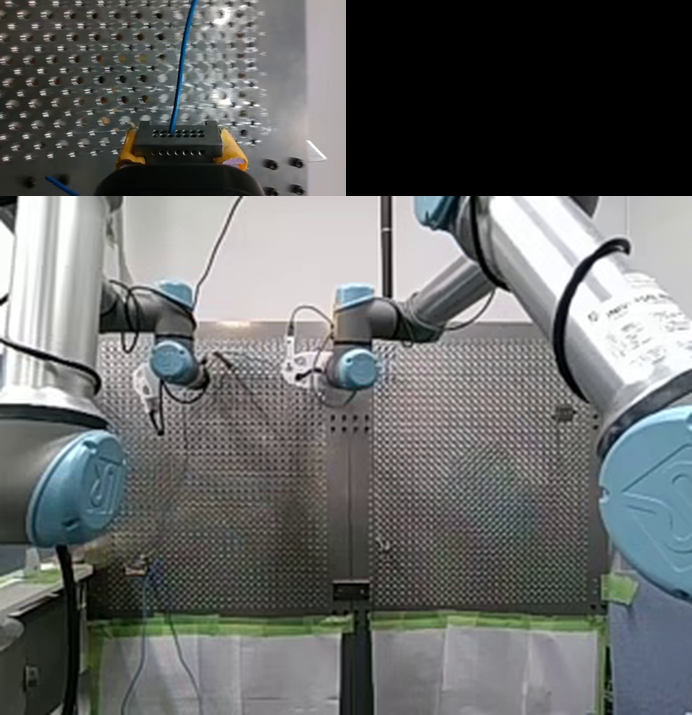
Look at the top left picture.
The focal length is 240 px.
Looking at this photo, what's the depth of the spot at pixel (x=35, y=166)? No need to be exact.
233 millimeters.

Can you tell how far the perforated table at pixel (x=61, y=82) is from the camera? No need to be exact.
229 millimeters.

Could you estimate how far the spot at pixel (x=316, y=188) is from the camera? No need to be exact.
292 millimeters.

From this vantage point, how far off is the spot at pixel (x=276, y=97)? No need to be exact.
256 millimeters.

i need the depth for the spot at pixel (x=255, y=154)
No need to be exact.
259 millimeters.

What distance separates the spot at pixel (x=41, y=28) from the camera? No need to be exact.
223 millimeters.

